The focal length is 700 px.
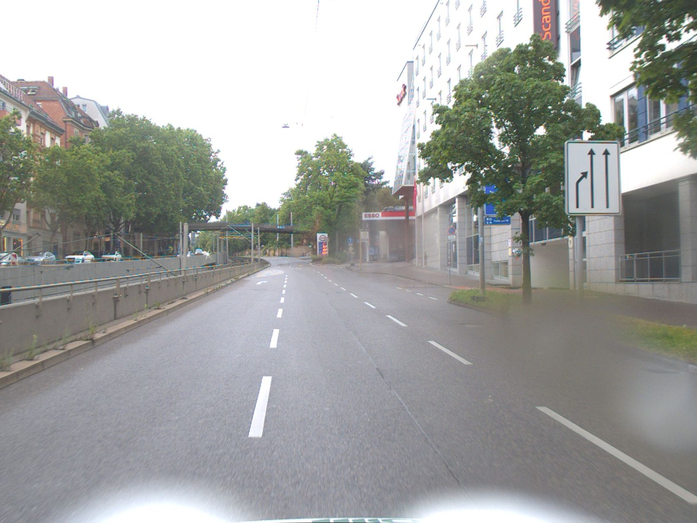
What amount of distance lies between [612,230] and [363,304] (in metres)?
10.5

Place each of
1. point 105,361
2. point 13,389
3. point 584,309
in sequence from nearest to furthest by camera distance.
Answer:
point 13,389, point 105,361, point 584,309

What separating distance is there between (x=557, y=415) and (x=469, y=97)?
14.1 m

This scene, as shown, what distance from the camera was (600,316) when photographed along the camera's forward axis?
1662 cm

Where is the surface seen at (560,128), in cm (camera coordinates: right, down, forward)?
(564, -337, 1887)

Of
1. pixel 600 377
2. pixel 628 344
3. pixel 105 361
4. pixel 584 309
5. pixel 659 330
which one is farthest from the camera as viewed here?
pixel 584 309

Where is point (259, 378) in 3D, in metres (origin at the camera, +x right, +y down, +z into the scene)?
(-1.12, 1.41, 8.87)

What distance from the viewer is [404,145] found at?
69424mm

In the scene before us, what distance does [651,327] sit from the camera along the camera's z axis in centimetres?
1409

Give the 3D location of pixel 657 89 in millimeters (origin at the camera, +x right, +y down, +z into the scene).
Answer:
(4832, -2571, 11116)

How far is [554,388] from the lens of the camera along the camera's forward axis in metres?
8.44

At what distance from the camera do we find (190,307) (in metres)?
20.4

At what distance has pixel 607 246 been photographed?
88.8 ft

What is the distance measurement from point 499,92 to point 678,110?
30.7 ft

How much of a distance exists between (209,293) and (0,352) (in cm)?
1874

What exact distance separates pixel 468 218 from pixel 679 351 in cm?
3995

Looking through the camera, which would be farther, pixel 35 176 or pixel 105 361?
pixel 35 176

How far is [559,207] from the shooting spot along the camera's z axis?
60.8 ft

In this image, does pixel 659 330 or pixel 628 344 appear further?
pixel 659 330

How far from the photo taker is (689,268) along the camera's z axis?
21482mm

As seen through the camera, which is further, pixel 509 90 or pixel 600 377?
pixel 509 90

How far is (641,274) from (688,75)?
18.8m

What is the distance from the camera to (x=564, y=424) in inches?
260
